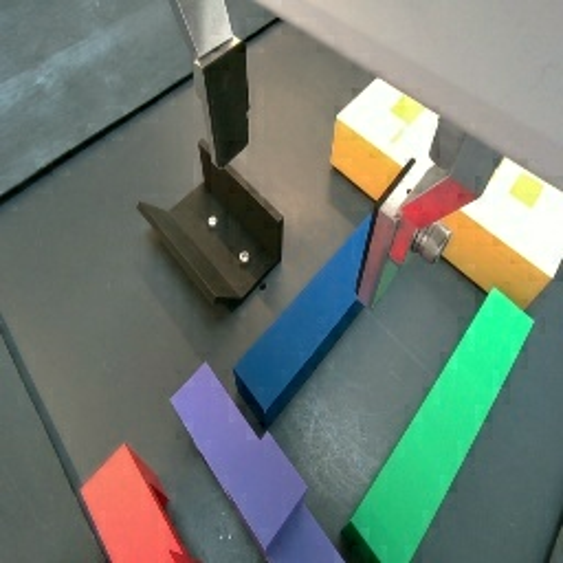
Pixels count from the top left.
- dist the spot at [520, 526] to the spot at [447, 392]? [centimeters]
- 8.9 centimeters
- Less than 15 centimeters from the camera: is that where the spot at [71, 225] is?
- no
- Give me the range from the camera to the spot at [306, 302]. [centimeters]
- 29.2 centimeters
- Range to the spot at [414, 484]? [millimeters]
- 231 millimeters
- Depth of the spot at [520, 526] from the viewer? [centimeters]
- 25.2 centimeters
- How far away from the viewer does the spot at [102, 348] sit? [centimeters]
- 31.3 centimeters
